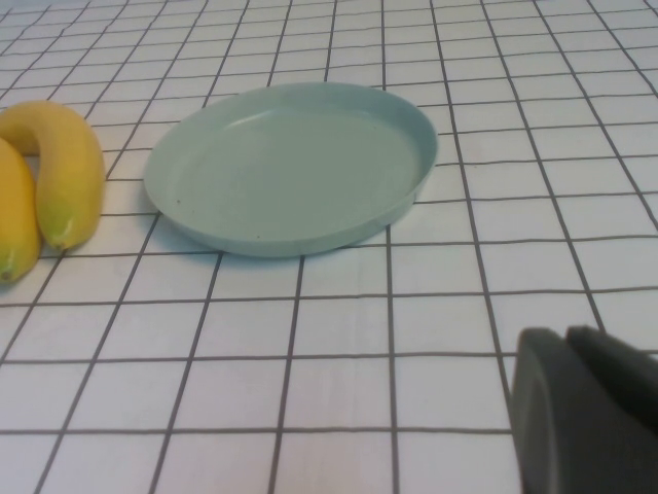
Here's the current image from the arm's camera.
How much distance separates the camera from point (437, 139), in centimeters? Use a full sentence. Measured from the camera, point (437, 139) is 40.1 centimeters away.
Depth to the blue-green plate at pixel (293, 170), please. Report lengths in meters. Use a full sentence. The distance between the lens and the blue-green plate at pixel (293, 170) is 0.416 meters.
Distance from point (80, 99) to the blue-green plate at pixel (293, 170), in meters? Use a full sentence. A string stretched from the blue-green plate at pixel (293, 170) to point (80, 99) would measure 0.239 meters.
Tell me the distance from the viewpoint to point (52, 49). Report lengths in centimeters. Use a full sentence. Looking through the camera, point (52, 49) is about 63.4 centimeters away.
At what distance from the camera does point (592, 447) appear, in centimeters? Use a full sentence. Along the camera's viewing axis, point (592, 447) is 7.6 centimeters out.
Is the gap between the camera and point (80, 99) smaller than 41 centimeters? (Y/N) N
